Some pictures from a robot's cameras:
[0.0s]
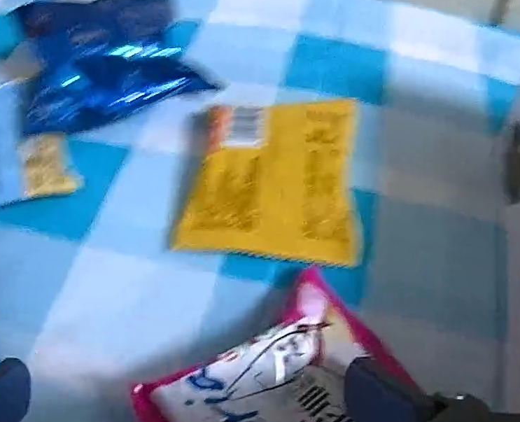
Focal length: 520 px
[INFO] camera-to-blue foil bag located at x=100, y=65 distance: 8 inches
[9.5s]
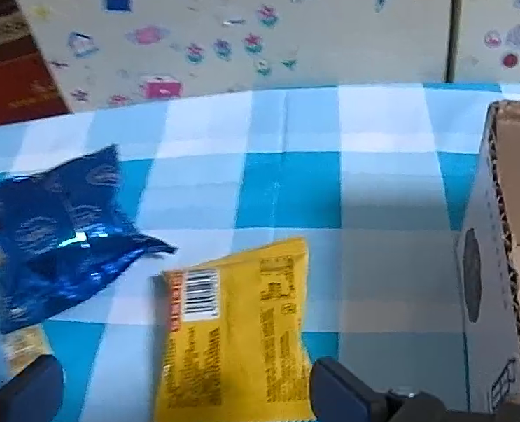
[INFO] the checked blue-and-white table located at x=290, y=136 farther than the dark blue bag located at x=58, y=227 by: 3 inches
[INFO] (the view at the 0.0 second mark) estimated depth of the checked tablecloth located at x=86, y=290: 7 inches
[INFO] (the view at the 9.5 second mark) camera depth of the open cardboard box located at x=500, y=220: 6 inches
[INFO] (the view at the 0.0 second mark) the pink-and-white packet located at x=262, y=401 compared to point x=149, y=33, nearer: the pink-and-white packet located at x=262, y=401
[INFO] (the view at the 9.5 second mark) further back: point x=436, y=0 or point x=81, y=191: point x=436, y=0
